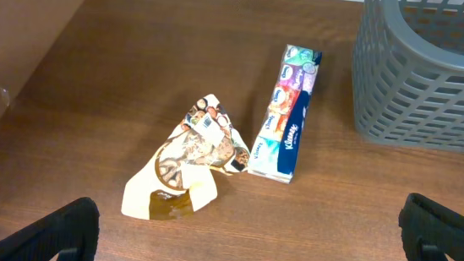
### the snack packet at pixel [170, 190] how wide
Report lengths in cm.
About 11.7 cm

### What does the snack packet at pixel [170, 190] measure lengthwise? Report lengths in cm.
About 19.3 cm

